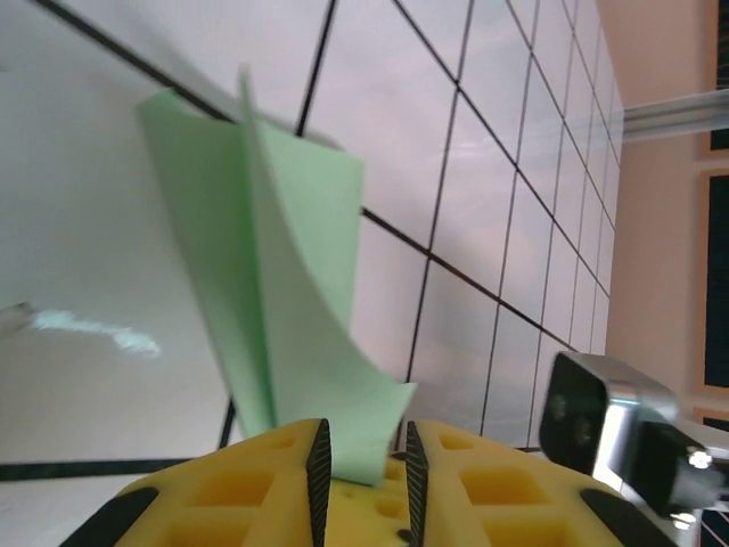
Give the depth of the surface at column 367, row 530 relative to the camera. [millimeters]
134 millimeters
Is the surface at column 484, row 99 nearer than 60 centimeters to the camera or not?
yes
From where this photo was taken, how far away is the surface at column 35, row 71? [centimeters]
9.8 centimeters
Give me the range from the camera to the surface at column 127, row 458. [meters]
0.115 meters
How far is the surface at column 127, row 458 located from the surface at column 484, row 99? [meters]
0.266 meters
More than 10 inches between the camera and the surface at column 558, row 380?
no
